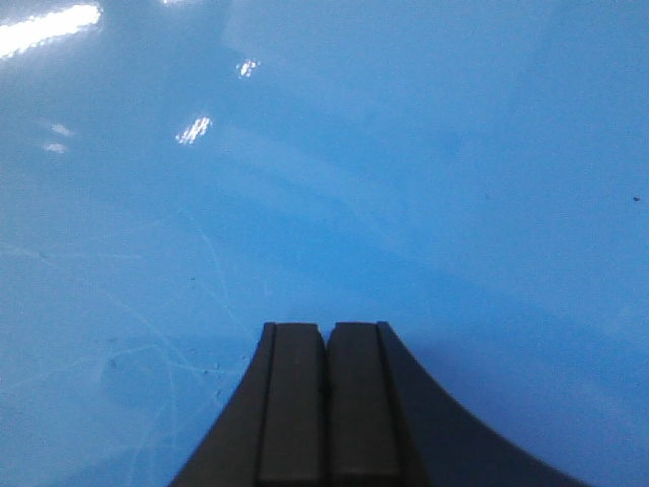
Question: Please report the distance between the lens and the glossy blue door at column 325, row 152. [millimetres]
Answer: Maybe 149 millimetres.

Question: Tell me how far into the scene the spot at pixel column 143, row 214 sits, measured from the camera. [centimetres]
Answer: Approximately 14.1 centimetres.

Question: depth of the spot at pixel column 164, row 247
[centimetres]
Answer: Approximately 13.8 centimetres.

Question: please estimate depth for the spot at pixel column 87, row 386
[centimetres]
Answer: 12.8 centimetres from the camera.

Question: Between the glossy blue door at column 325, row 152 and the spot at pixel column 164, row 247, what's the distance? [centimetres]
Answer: 5.3 centimetres or so.

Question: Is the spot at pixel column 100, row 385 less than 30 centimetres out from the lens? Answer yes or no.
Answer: Yes.

